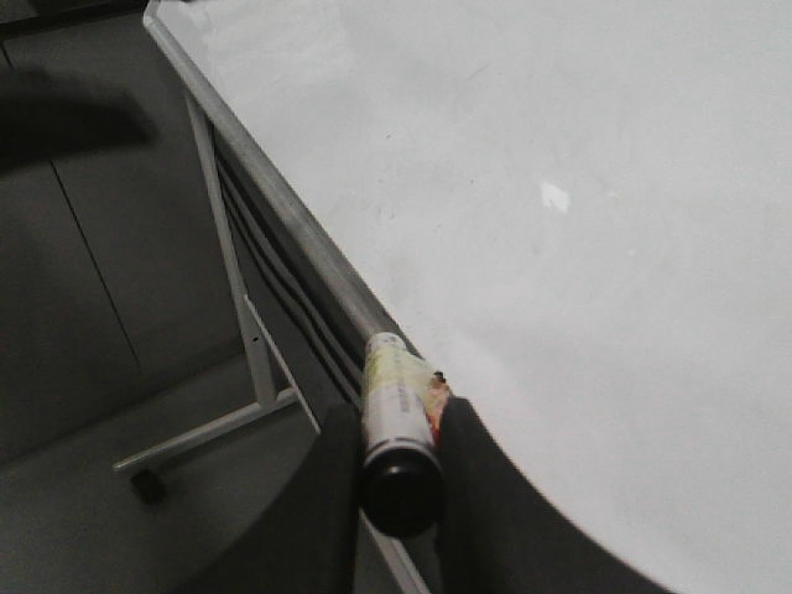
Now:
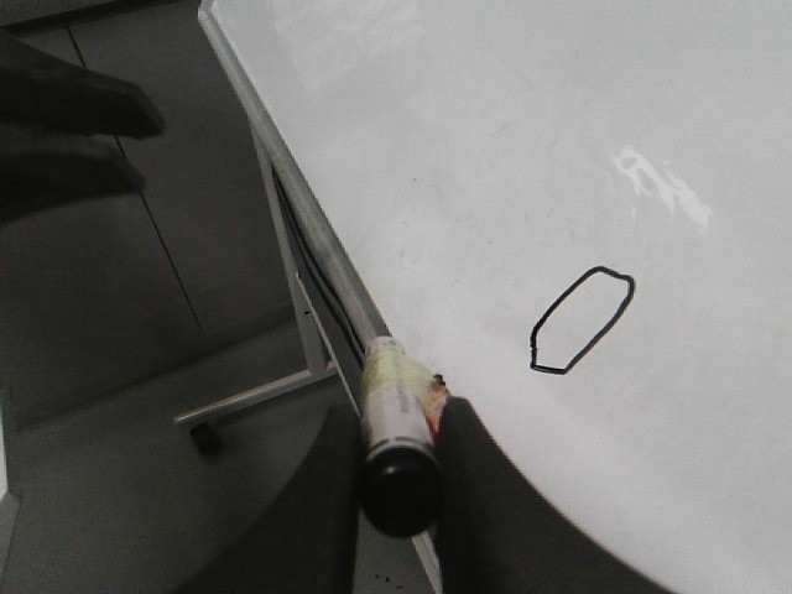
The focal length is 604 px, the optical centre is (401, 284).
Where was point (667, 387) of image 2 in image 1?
[670, 282]
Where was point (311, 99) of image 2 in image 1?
[270, 81]
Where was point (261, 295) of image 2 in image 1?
[205, 328]
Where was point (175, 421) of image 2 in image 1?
[113, 469]
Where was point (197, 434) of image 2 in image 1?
[138, 482]
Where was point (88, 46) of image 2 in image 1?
[20, 65]
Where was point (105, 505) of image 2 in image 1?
[38, 566]
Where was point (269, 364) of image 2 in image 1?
[215, 402]
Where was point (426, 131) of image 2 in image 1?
[397, 89]
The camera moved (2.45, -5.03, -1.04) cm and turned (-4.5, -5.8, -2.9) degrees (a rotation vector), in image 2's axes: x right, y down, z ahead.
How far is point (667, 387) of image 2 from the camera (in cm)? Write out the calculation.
Same point in image 1: (670, 282)
Lens distortion: small
Without the rotation = (670, 282) rotated by (4.5, 5.8, 2.9) degrees = (749, 249)
Shift in y = 249 - 387 = -138 px
Pixels from centre = 249 - 284 = -35 px
Depth = (focal length * move down - pixels from centre * move ahead) / shift = (604 * (-5.03) - (-35) * (-1.04)) / (-138) = (-3038.12 - 36.4) / (-138) = -3074.52 / (-138) = 22.3 cm
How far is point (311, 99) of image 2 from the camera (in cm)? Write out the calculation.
Same point in image 1: (270, 81)
Lens distortion: small
Without the rotation = (270, 81) rotated by (4.5, 5.8, 2.9) degrees = (342, 25)
Shift in y = 25 - 99 = -74 px
Pixels from centre = 25 - 284 = -259 px
Depth = (focal length * move down - pixels from centre * move ahead) / shift = (604 * (-5.03) - (-259) * (-1.04)) / (-74) = (-3038.12 - 269.36) / (-74) = -3307.48 / (-74) = 44.7 cm
